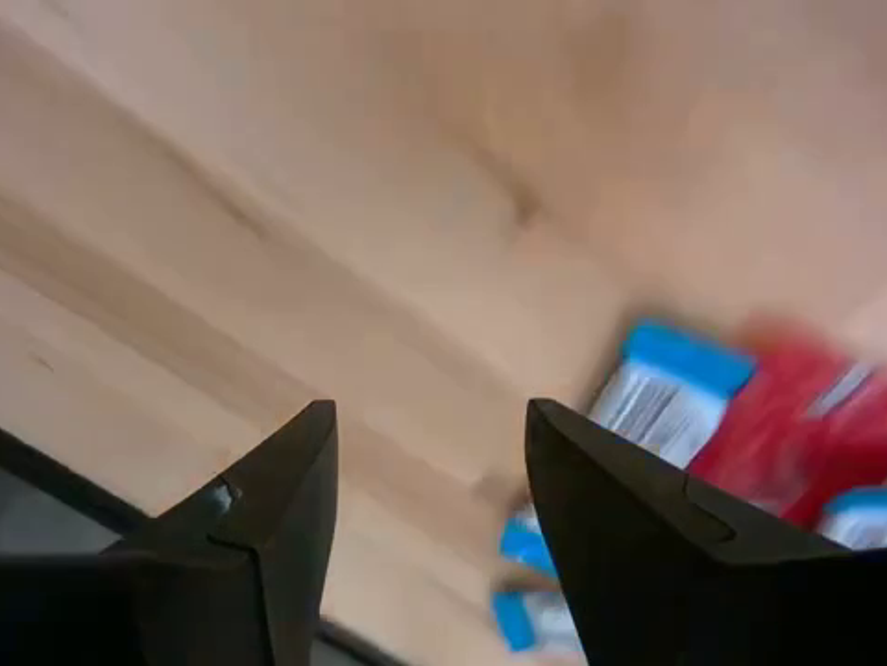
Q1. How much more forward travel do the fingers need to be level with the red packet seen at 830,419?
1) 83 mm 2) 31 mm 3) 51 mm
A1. 3) 51 mm

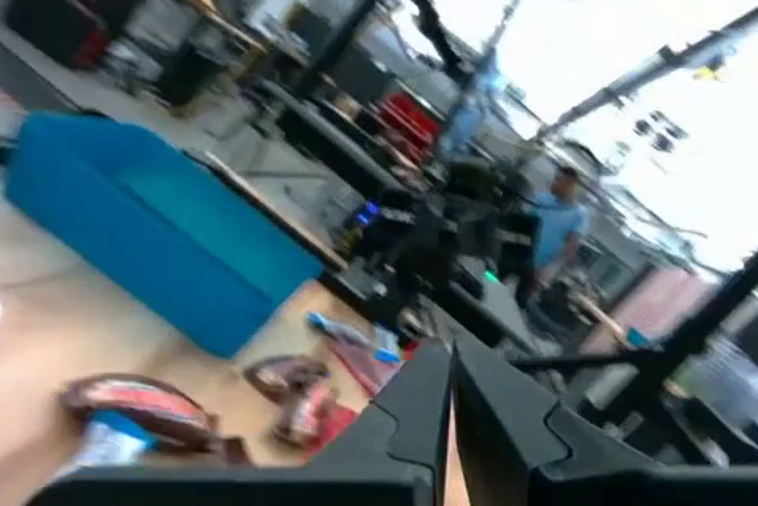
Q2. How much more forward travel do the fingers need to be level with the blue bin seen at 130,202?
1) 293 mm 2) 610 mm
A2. 1) 293 mm

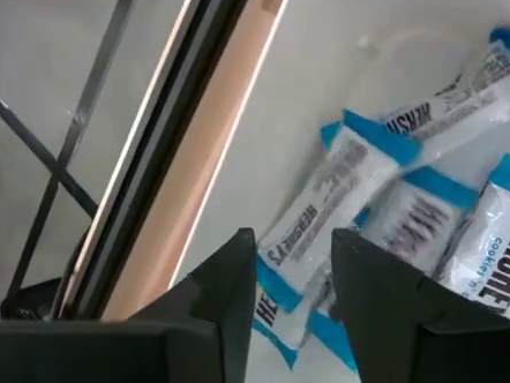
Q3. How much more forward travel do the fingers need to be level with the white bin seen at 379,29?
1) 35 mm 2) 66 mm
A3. 2) 66 mm

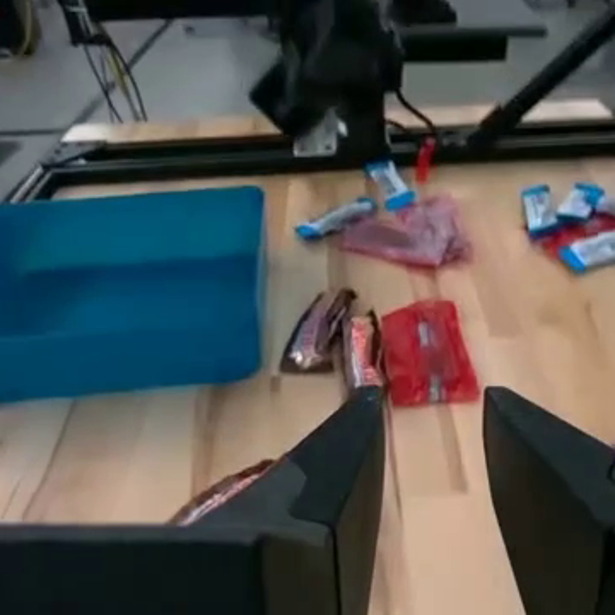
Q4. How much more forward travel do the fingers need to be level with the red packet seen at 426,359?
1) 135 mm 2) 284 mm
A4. 2) 284 mm

